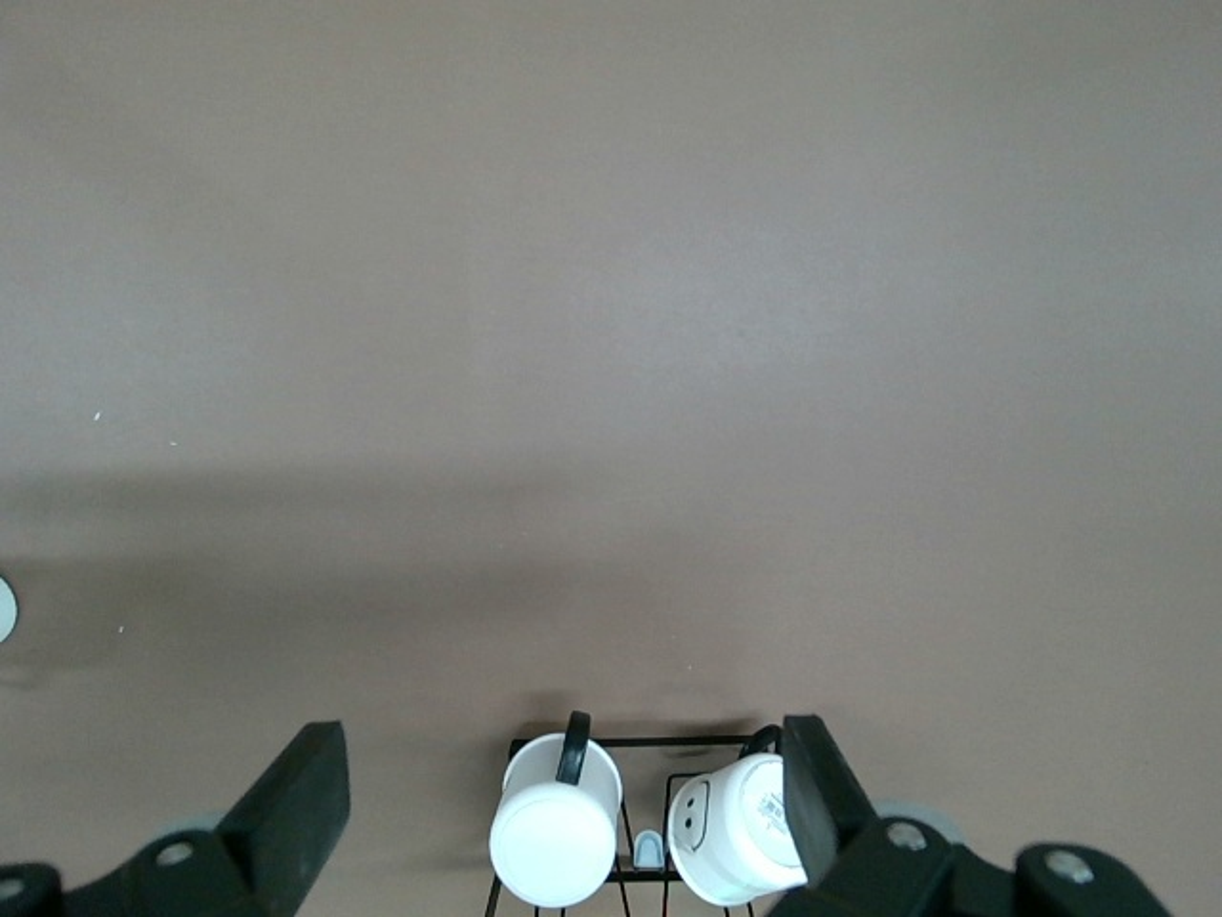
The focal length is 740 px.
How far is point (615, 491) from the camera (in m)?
0.621
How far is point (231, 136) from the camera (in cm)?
58.4
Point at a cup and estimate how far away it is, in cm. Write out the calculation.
Location: (562, 791)
Edges: (501, 803), (616, 815)
Size in the image = √((616 − 501)² + (815 − 803)²) = 116 px
Actual size ≈ 8.2 cm
Depth = focal length × actual size ÷ size in the image = 740 × 8.2 ÷ 116 = 52.3 cm
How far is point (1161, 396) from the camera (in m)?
0.609
